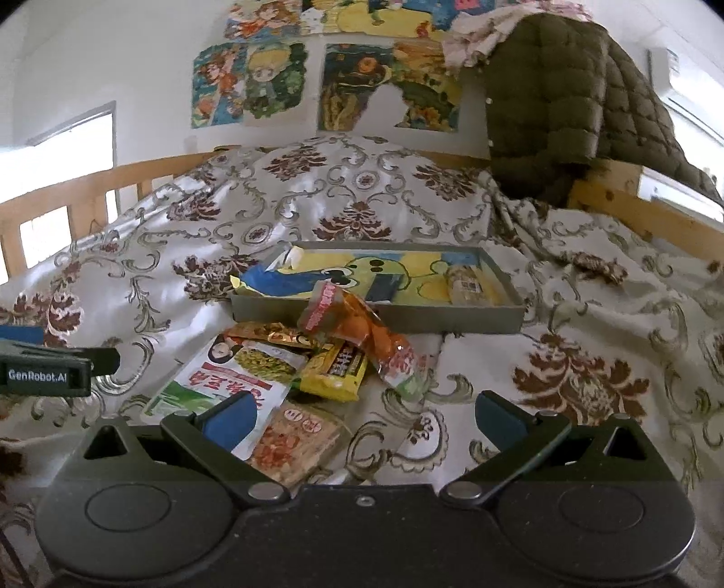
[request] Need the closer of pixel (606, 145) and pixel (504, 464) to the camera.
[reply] pixel (504, 464)
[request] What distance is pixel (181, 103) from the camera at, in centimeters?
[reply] about 108.6 cm
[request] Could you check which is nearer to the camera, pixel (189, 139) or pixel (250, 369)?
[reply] pixel (250, 369)
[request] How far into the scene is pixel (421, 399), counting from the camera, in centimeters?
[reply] about 30.1 cm
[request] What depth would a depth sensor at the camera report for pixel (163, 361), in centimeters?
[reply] about 26.9 cm
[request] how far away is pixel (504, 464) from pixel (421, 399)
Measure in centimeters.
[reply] about 24.4 cm
